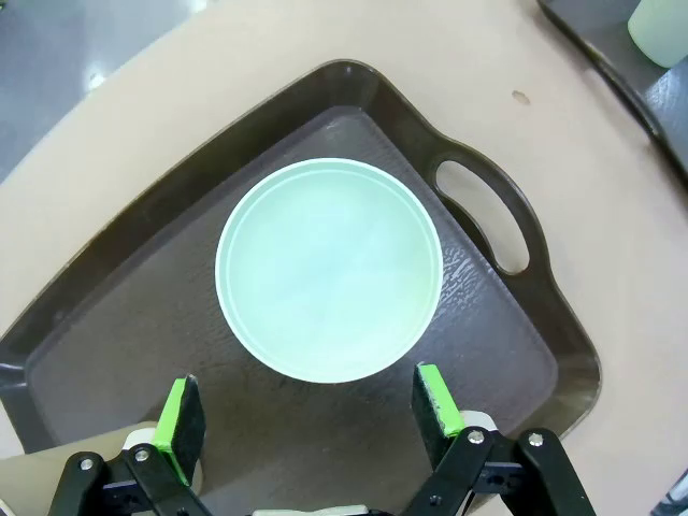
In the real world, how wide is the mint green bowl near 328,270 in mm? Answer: about 113 millimetres
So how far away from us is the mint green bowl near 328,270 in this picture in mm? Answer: about 199 millimetres
